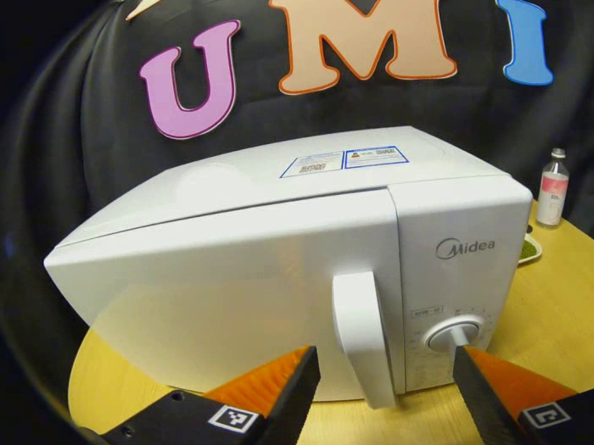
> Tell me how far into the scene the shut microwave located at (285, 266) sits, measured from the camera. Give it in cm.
13.2 cm
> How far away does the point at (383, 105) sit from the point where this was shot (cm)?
45.0 cm
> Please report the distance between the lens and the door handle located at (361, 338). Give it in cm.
11.0 cm
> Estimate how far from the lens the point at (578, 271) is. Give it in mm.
247 mm
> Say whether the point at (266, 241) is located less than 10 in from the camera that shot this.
yep
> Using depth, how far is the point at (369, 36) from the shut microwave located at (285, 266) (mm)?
499 mm
